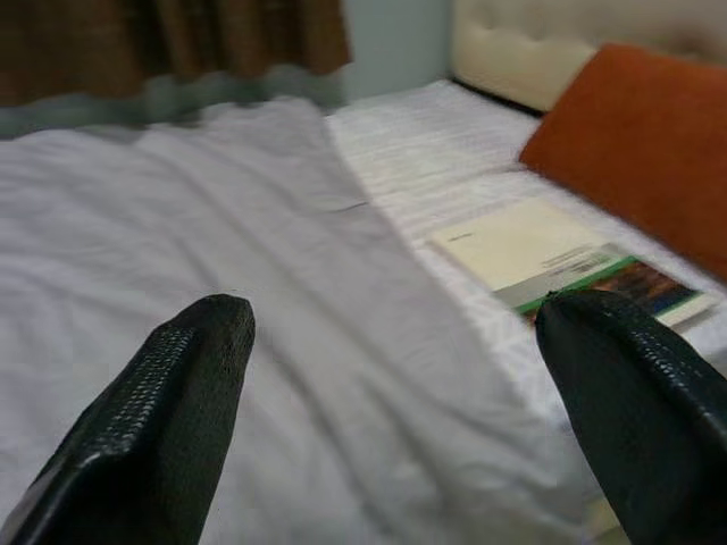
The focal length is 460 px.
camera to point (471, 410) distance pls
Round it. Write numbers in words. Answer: forty-two centimetres
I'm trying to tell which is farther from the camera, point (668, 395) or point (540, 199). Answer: point (540, 199)
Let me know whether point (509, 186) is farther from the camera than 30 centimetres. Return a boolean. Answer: true
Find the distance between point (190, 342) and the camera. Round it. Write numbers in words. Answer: seven centimetres
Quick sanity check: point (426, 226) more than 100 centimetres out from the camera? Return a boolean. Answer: false
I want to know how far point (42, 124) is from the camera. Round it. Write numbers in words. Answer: ninety-five centimetres
